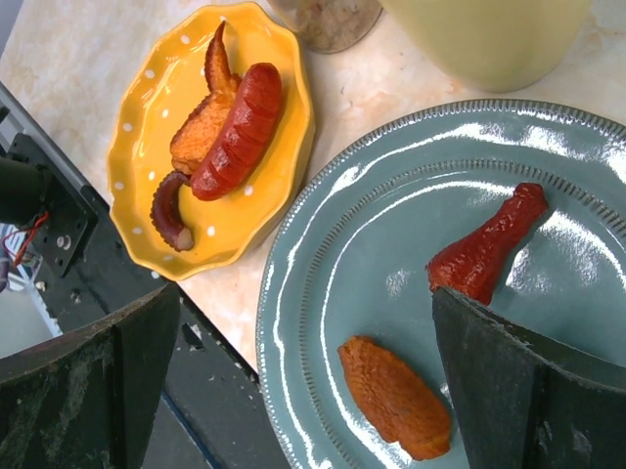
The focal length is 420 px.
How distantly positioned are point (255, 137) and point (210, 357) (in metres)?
0.150

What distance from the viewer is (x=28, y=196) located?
1.318 ft

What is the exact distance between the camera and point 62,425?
3.11 inches

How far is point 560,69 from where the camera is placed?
197 mm

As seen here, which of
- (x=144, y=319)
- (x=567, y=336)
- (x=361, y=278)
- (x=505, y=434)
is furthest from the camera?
(x=361, y=278)

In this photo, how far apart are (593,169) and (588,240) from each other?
29 millimetres

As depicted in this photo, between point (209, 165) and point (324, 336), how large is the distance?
0.409ft

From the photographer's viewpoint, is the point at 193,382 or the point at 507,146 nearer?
the point at 507,146

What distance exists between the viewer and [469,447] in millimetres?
115

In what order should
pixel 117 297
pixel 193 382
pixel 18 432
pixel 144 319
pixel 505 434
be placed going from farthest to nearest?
pixel 117 297 → pixel 193 382 → pixel 144 319 → pixel 505 434 → pixel 18 432

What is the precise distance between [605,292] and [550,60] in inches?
3.98

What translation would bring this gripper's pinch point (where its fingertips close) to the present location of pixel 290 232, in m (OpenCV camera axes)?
(-0.010, -0.023, 0.094)

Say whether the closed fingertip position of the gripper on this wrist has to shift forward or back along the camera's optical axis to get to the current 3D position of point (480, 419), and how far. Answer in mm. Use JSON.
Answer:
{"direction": "back", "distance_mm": 42}

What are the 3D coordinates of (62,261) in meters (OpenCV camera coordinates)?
(-0.232, 0.025, 0.389)

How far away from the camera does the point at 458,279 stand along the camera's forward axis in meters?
0.184

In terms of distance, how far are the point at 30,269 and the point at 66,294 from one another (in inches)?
2.97

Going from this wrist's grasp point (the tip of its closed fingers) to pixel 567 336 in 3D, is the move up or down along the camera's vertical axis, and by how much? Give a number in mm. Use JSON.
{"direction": "down", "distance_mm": 22}

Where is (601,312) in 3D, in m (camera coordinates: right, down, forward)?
(0.118, 0.032, 0.170)

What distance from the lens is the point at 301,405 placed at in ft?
0.754

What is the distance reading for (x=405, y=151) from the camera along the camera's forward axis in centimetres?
21.6

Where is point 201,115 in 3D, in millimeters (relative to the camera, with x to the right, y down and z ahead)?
(-73, -79, 280)

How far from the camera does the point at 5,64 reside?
0.548 meters

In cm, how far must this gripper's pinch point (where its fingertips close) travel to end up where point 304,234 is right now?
9.4

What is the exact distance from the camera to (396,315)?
0.217 m

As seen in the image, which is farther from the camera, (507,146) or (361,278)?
(361,278)

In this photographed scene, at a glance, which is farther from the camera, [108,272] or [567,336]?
[108,272]

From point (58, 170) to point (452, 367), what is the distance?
0.434m
